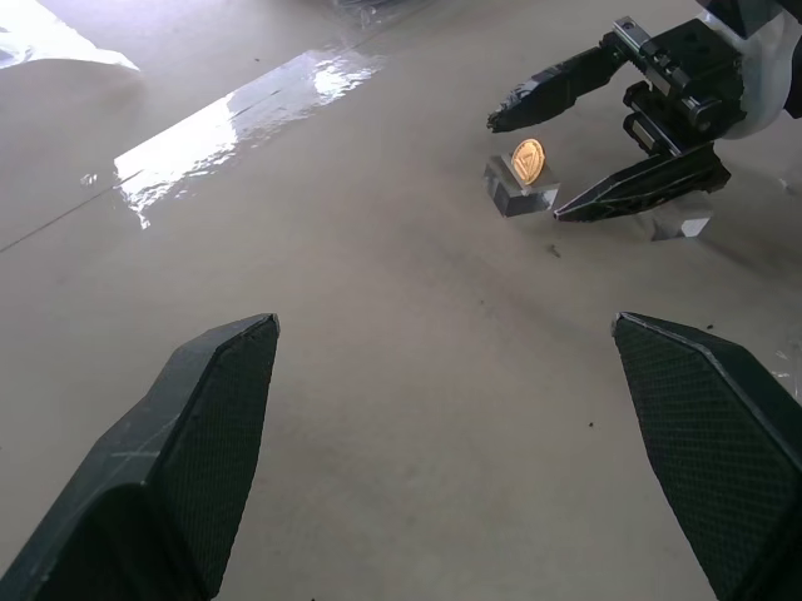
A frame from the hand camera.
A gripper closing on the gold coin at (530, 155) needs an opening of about 1.8 cm.
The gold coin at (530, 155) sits 25.0 cm from the camera.
